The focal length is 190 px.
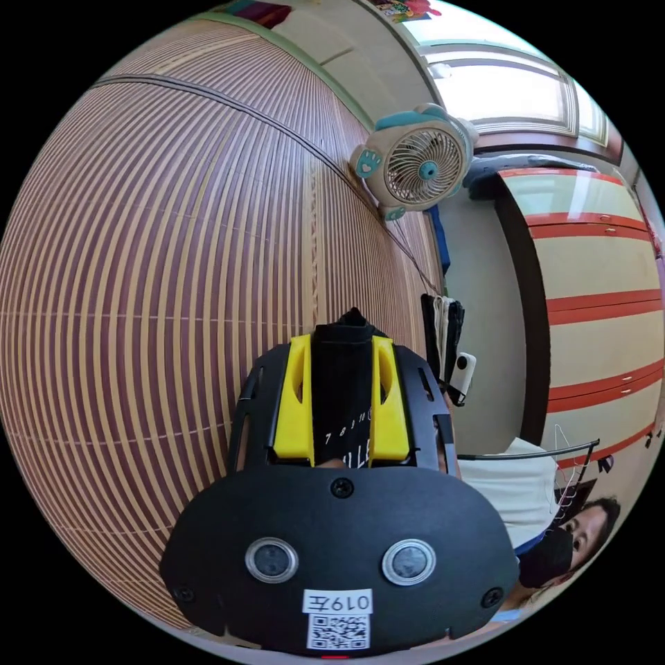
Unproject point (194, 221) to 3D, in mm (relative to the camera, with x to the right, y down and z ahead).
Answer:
(-138, -113, 139)

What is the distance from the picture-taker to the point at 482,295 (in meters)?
1.563

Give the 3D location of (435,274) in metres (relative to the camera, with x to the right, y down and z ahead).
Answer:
(0.808, -0.516, 1.433)

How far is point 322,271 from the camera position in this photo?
288 mm

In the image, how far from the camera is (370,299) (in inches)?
16.68

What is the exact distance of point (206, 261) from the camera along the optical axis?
0.152 metres

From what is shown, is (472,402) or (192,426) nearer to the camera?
(192,426)

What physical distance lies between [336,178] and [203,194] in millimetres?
333

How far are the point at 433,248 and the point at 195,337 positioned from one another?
6.346 ft

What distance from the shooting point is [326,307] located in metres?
0.291

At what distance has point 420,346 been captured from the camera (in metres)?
0.780

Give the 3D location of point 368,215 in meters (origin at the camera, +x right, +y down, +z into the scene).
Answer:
(0.087, -0.342, 0.479)

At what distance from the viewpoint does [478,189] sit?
1277 millimetres

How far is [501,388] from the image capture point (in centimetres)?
143.1

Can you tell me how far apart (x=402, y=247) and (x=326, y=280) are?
1.902ft

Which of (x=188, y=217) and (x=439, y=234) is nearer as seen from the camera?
(x=188, y=217)

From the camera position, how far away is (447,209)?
1689 millimetres

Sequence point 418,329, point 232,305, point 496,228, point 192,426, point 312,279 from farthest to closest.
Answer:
point 496,228 > point 418,329 > point 312,279 > point 232,305 > point 192,426

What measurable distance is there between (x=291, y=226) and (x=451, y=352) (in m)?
0.862

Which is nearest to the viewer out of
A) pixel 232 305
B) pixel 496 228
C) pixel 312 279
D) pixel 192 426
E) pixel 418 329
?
pixel 192 426

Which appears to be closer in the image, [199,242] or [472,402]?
[199,242]

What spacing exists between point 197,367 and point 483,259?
7.446 ft

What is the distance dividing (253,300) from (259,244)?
6.8 cm
